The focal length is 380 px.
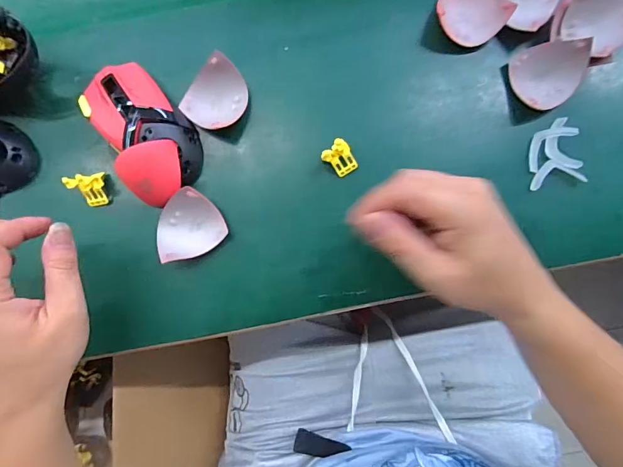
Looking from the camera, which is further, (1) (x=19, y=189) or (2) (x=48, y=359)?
(1) (x=19, y=189)

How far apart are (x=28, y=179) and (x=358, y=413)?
41.5 cm

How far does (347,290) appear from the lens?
338 millimetres

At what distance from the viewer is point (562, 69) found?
33.3 cm

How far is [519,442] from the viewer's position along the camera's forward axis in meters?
0.427

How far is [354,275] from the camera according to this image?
33.8cm

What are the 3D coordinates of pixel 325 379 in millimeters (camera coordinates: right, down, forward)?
(16, 175, 458)

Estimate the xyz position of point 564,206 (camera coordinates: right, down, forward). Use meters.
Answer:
(0.223, -0.024, 0.336)

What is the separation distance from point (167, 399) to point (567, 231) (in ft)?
1.604

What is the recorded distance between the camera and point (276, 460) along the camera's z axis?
439mm

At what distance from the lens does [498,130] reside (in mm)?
350

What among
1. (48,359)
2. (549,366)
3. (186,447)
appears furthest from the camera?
(186,447)

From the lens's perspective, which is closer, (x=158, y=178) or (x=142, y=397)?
(x=158, y=178)

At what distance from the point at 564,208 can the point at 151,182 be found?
0.358m

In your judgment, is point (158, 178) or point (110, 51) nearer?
point (158, 178)

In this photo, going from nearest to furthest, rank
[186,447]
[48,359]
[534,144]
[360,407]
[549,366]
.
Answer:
[48,359]
[549,366]
[534,144]
[360,407]
[186,447]

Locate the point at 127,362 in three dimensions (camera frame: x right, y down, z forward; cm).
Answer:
(-22.4, 15.7, 46.5)

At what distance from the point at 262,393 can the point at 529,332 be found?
0.311m

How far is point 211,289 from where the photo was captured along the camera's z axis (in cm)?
33.9

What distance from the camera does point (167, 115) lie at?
331mm

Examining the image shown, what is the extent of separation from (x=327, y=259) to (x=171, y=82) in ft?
0.723

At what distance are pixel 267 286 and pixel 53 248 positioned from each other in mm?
167

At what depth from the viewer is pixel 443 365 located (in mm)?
464
